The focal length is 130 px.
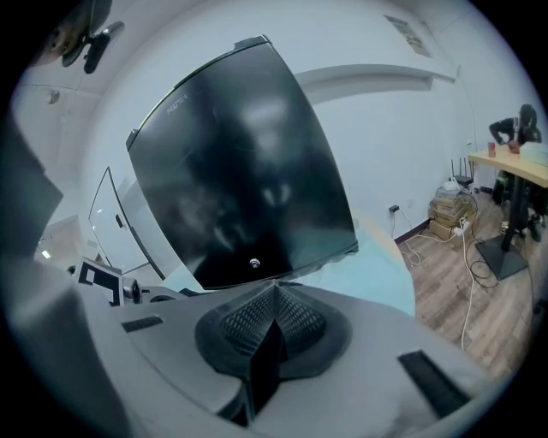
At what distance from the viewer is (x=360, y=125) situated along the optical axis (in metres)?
0.658

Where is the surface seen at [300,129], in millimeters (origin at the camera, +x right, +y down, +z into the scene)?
(39, -133, 172)

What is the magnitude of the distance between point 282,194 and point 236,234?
112 mm

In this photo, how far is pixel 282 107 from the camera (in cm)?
16.1

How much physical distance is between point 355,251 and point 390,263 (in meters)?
0.074

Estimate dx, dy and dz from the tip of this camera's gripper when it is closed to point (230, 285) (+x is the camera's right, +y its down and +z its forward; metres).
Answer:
(-0.100, 0.112, 0.172)

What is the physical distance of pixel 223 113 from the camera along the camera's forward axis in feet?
0.539

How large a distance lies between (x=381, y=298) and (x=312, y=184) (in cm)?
21.0

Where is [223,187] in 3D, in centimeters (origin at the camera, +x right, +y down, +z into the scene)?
(-8.8, -4.9, 20.5)

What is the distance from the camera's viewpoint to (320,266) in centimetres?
25.1

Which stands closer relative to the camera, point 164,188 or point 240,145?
point 240,145

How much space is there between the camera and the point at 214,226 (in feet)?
0.755

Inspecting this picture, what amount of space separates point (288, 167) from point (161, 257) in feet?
5.465

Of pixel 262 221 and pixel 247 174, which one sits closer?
pixel 247 174

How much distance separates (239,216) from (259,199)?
0.155 feet

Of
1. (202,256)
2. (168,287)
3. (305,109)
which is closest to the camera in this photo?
(305,109)

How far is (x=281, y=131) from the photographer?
174mm

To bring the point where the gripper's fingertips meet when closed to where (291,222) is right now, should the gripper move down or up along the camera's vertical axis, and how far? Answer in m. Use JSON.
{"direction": "up", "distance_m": 0.043}

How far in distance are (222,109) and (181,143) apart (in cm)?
9.4

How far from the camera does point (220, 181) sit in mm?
202

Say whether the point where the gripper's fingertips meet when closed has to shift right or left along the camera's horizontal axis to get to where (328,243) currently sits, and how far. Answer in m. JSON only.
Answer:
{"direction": "right", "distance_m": 0.107}

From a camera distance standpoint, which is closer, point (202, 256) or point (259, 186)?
point (259, 186)

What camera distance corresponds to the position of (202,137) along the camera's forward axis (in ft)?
0.582

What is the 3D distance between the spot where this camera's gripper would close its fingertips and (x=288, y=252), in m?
0.136

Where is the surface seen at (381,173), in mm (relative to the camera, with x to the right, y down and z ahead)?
(762, -313, 743)

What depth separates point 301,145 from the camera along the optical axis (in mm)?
180

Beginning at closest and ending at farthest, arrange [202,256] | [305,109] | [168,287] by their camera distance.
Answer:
[305,109] < [202,256] < [168,287]
